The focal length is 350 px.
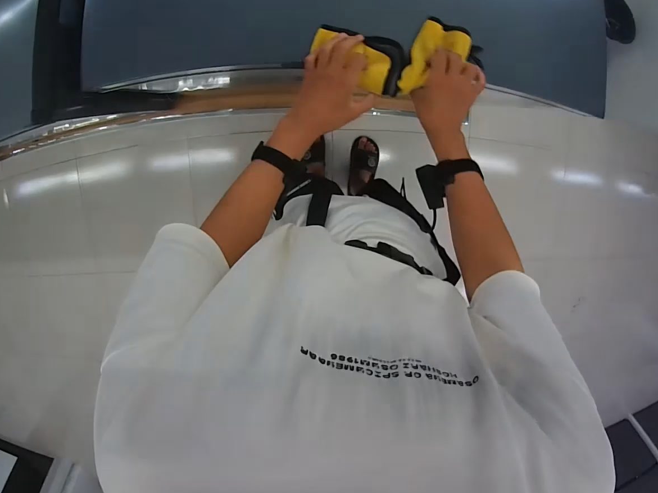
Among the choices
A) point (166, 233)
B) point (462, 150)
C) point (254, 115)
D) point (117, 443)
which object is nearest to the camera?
point (117, 443)

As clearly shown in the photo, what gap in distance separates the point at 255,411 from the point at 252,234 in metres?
0.257

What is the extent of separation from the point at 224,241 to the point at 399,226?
0.254 m

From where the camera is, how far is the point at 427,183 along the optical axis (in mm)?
512

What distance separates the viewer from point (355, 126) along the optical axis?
136.1cm

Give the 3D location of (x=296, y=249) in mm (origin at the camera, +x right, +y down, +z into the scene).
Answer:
(-35, 3, 366)

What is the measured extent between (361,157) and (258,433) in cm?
130.1

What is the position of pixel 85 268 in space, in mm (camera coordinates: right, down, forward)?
(-1249, 87, 1445)

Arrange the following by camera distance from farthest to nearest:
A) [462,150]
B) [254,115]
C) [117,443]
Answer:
[254,115] > [462,150] > [117,443]

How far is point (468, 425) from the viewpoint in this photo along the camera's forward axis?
19.3cm

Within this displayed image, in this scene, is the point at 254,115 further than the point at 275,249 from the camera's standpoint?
Yes

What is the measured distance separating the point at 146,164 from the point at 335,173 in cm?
82.3

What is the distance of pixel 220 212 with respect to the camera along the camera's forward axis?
402 millimetres

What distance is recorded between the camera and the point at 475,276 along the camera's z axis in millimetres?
393

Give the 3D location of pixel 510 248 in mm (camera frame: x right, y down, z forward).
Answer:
(229, -1, 395)

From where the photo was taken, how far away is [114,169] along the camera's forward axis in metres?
1.319

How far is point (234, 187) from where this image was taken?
412 mm

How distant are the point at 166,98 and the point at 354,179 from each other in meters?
0.830

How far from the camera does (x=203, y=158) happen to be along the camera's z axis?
135.9cm

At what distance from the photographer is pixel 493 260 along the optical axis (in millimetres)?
385

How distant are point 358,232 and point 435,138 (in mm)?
185
